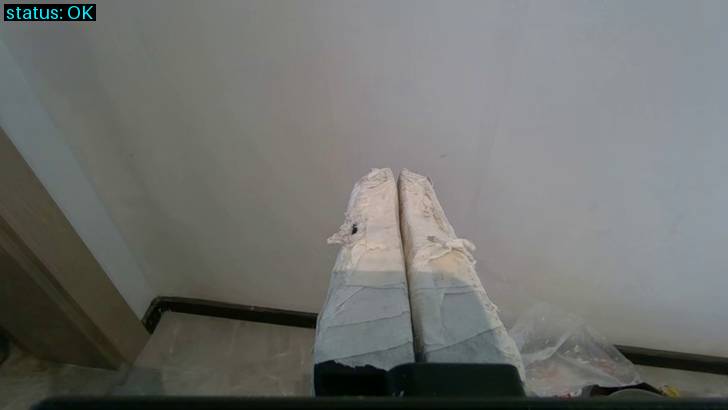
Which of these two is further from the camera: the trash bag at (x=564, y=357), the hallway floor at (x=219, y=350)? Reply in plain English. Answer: That would be the hallway floor.
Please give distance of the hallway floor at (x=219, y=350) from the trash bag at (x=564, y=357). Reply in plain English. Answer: 669 millimetres or so.
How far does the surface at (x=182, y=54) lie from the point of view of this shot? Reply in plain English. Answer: Roughly 476 millimetres from the viewpoint.
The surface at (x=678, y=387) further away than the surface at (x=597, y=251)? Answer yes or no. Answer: yes
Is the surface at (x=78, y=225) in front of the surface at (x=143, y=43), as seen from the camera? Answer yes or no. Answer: no
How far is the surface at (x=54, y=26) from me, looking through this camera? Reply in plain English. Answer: It's about 472 millimetres away.
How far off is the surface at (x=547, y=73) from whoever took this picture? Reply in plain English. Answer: The camera is 442 millimetres from the surface at (x=547, y=73).
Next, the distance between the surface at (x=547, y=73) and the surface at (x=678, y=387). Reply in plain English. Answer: Around 721 millimetres.
